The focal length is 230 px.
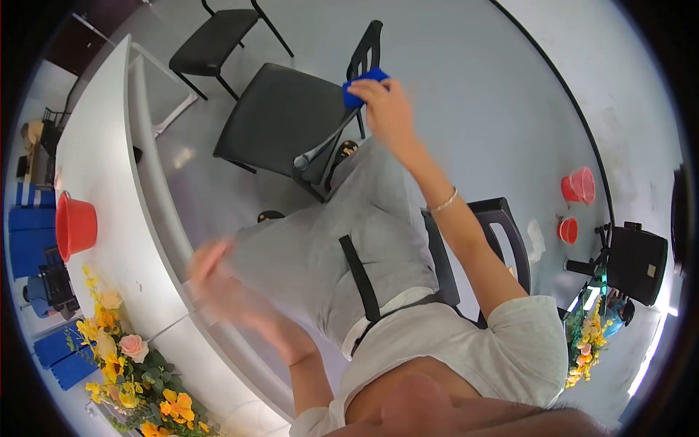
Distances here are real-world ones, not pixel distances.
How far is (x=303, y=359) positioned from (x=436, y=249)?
489mm

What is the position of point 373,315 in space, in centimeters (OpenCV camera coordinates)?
(5.9, 20.0, 44.1)

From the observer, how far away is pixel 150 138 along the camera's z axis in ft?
1.62

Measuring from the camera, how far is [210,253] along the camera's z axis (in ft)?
0.57

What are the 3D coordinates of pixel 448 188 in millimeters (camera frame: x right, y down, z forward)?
(164, -51, 330)

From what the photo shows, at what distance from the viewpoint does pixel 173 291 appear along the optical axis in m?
0.36

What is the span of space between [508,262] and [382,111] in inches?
16.22

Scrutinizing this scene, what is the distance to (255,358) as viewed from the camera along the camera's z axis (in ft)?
1.66

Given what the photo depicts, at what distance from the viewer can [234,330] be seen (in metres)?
0.49

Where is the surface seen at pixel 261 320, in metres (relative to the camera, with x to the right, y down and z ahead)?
(-0.098, 0.116, 0.230)

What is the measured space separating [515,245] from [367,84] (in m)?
0.42

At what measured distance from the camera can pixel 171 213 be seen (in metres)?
0.50

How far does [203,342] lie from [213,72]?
3.071ft

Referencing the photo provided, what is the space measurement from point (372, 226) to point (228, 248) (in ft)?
1.40

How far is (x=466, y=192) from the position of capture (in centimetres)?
152.6

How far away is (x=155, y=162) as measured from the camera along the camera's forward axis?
0.50 metres

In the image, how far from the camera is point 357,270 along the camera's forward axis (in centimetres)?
55.2
